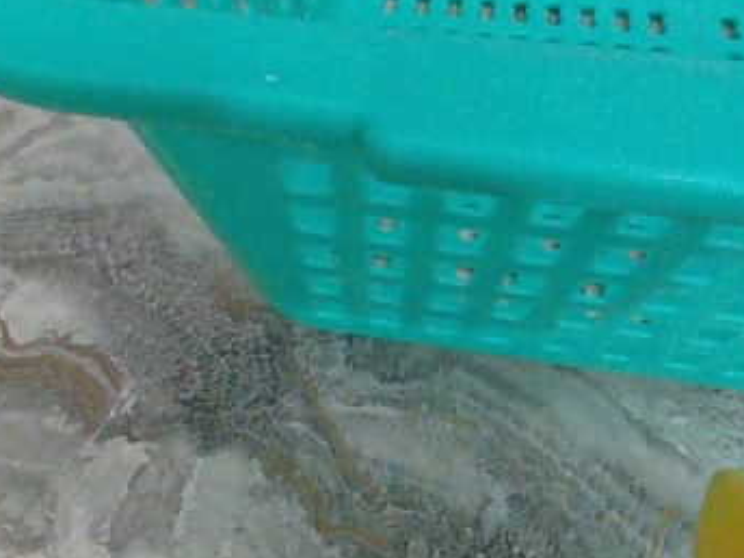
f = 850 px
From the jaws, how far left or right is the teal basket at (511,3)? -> right 6.7 cm
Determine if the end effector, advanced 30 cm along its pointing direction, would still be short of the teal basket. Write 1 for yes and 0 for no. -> 0
